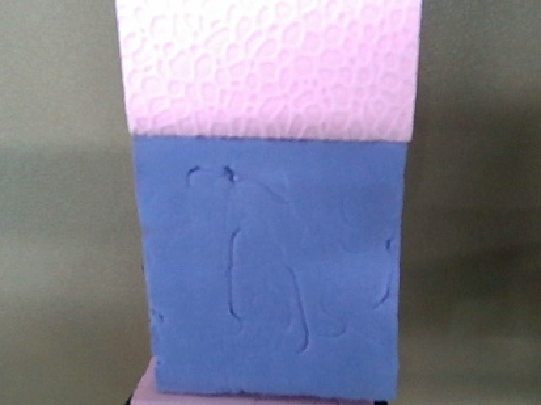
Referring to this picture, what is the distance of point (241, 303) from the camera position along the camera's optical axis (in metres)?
0.111

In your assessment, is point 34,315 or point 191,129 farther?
point 34,315

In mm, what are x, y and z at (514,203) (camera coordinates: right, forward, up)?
(80, 162, 0)

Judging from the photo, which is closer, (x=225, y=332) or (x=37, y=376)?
(x=225, y=332)

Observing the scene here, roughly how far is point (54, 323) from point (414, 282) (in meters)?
0.137

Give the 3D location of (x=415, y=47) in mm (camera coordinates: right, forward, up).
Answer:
(31, 109, 33)

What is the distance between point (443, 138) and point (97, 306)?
0.137m

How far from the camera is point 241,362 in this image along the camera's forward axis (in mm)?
115

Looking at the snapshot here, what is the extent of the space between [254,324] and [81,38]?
4.26 inches

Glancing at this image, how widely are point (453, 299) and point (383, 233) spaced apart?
0.077m

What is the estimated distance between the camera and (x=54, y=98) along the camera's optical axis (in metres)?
0.170

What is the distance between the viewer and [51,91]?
16.9cm

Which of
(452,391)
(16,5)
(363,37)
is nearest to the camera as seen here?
(363,37)

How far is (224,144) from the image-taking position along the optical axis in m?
0.117

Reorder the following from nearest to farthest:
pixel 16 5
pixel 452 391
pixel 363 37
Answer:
pixel 363 37
pixel 16 5
pixel 452 391

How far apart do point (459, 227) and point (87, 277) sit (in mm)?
134

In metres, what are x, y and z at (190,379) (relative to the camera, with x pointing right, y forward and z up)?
(-0.019, 0.118, -0.042)

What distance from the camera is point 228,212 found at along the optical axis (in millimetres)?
119

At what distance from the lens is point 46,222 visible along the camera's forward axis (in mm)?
184

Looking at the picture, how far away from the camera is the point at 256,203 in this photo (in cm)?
11.8

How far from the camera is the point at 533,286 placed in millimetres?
170
